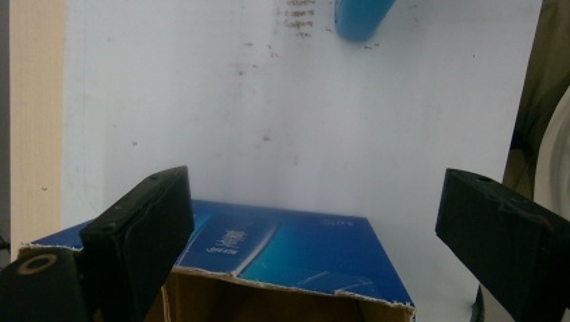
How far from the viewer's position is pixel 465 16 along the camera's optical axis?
29.3cm

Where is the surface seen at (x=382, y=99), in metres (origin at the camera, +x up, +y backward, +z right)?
(0.065, -0.308, 0.103)

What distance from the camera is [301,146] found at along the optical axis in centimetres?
32.0

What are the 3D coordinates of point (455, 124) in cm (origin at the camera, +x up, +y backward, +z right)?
(3.9, -30.6, 17.9)

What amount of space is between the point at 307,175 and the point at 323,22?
0.163m

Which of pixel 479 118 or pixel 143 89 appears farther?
pixel 143 89

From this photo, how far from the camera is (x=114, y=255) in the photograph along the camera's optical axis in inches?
2.39

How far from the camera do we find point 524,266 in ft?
0.212

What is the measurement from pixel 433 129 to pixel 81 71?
399 millimetres

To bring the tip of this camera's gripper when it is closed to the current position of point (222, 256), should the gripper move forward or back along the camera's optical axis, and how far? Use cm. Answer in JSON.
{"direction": "forward", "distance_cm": 8.4}

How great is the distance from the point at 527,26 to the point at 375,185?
218 millimetres

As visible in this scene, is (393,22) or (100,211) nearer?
(393,22)

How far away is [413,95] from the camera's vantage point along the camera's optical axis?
0.306 meters

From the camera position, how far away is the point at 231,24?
1.026ft

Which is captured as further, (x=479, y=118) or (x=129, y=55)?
(x=129, y=55)

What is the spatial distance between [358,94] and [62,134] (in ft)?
1.138

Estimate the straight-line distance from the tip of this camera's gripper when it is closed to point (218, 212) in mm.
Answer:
201

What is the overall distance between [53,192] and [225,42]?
294mm

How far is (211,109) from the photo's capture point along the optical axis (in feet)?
1.065

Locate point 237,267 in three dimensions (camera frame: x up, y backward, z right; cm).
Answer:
(-6.7, -18.5, -3.0)

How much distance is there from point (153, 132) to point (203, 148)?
6.1 cm

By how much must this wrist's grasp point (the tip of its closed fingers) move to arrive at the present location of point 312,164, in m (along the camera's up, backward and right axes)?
(0.004, -0.208, 0.020)

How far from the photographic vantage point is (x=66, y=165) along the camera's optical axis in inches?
13.70

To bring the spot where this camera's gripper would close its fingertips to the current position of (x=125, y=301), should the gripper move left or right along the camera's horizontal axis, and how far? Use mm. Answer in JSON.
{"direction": "left", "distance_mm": 45}

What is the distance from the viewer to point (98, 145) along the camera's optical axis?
0.342 metres
